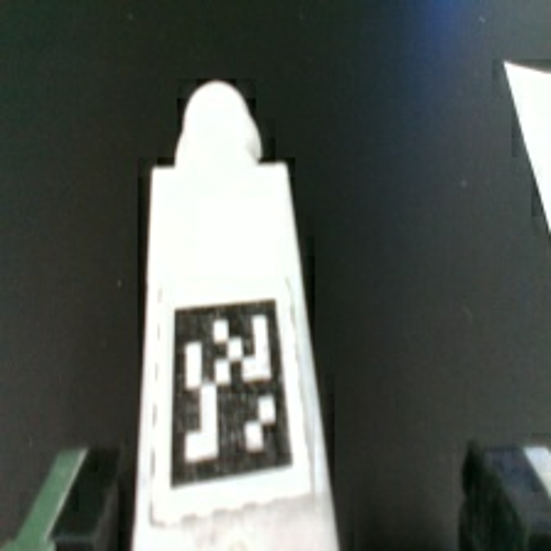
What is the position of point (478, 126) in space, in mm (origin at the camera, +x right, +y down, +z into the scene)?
(79, -32, 156)

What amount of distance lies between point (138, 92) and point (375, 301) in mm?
96

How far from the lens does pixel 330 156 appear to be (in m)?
0.142

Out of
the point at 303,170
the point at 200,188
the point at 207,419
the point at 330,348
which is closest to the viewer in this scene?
the point at 207,419

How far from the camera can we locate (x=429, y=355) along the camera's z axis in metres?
0.113

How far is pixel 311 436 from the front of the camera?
0.225ft

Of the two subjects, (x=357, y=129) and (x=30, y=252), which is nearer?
(x=30, y=252)

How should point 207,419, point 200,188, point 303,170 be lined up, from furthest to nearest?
point 303,170
point 200,188
point 207,419

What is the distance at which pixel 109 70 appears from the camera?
0.149 meters

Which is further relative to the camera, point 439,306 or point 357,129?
point 357,129

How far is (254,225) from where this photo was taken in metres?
0.087

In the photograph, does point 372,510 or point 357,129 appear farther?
point 357,129

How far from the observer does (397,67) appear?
167mm

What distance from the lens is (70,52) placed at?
5.94 inches

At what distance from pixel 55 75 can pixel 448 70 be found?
0.521 ft

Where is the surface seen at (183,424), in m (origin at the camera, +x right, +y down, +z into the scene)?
(-0.017, 0.015, 0.068)

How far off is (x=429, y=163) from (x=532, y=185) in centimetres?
3.9

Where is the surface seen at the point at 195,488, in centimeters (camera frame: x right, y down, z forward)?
(-1.4, 2.0, 6.4)

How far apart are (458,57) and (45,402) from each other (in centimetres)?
17.3

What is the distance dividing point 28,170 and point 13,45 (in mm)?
44

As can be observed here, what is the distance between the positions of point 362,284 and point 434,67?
0.081 metres

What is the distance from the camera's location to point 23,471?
0.300 feet

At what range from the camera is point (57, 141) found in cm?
13.3
